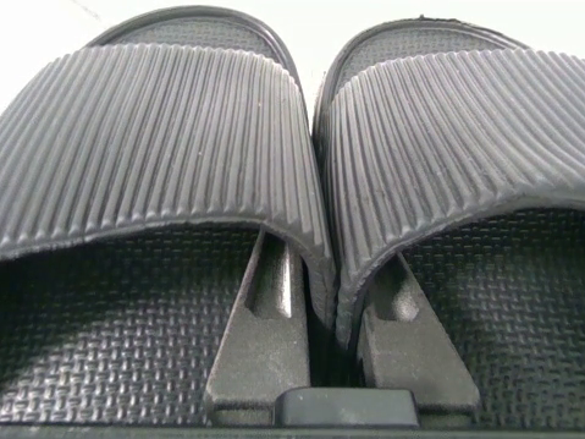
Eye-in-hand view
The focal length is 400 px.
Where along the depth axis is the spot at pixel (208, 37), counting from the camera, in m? around 0.130 m
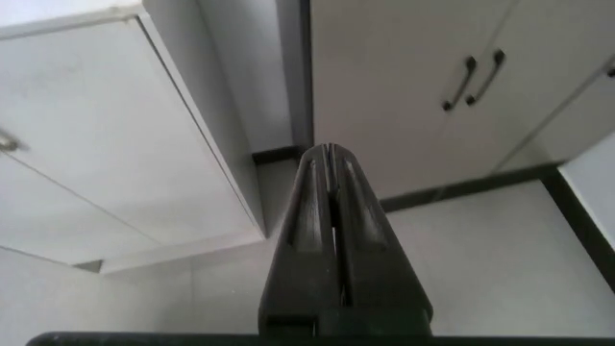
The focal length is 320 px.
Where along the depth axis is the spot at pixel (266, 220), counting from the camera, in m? around 1.091 m
